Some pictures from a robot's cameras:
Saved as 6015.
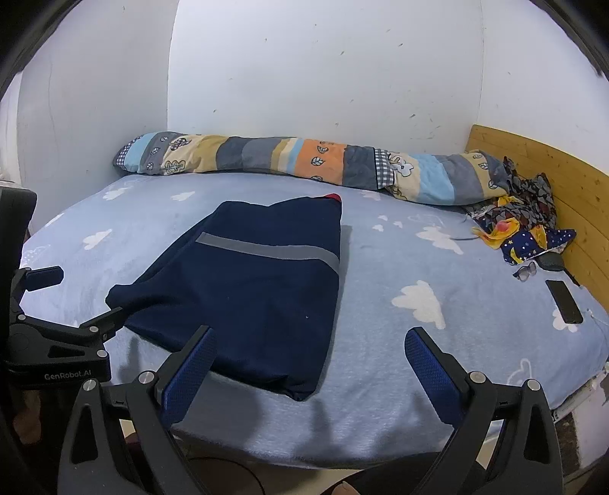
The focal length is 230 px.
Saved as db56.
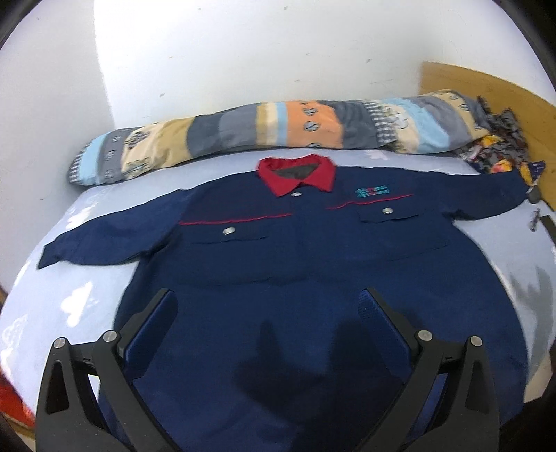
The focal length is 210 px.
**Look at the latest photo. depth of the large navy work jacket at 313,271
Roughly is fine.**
Around 0.27 m.

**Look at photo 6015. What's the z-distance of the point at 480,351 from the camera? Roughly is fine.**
0.24 m.

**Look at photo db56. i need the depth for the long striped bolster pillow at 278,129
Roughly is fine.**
Estimated at 0.61 m.

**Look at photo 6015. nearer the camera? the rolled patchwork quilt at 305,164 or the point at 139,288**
The point at 139,288 is closer.

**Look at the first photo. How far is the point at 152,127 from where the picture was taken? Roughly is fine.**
Somewhere near 0.97 m.

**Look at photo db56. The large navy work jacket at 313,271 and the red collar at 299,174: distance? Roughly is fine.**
Looks like 0.28 m.

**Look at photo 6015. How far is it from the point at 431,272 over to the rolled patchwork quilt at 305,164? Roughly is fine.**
My estimate is 0.55 m.

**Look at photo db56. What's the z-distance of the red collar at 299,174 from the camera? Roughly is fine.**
Maybe 0.48 m.

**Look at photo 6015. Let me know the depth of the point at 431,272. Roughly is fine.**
0.38 m, roughly.

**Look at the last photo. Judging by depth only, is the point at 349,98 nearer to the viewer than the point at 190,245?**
No.

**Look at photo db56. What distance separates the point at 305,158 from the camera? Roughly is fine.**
Approximately 0.55 m.

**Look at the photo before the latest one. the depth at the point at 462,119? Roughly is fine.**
The point at 462,119 sits about 0.97 m away.

